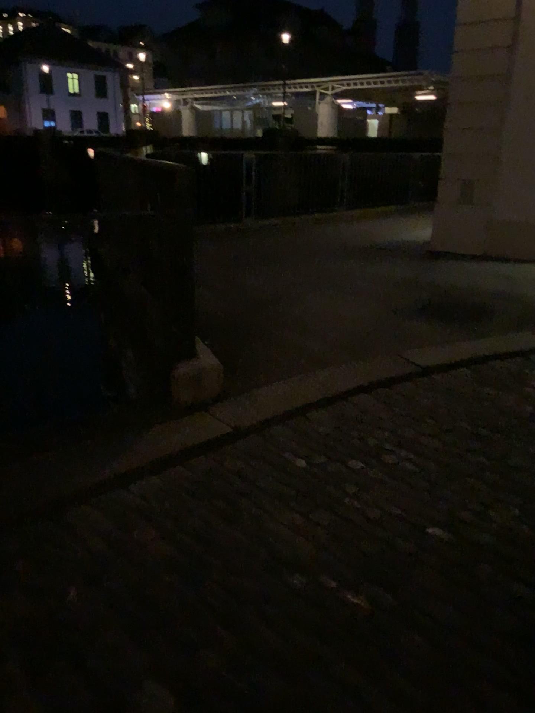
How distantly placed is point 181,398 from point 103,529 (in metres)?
1.06

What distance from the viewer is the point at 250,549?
2.06m

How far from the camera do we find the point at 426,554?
202 centimetres

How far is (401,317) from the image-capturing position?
4.63m

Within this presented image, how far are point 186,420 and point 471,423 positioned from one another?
1441 mm

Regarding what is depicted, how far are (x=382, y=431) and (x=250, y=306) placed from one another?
218 cm

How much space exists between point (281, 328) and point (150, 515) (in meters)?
2.26

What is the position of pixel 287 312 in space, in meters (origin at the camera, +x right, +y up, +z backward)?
(0.16, 0.29, -4.71)

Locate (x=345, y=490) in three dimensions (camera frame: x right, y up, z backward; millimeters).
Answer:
(327, -585, -2436)

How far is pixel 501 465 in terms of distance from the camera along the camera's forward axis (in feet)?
8.47

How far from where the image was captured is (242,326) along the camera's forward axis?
4.36 m

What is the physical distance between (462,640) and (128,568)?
1.07m

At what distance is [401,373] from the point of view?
11.9 ft

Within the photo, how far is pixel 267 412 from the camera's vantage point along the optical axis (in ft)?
10.3

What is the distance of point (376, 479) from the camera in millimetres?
2516

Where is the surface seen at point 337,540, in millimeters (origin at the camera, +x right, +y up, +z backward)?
(253, -686, -2107)

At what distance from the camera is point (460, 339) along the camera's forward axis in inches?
164
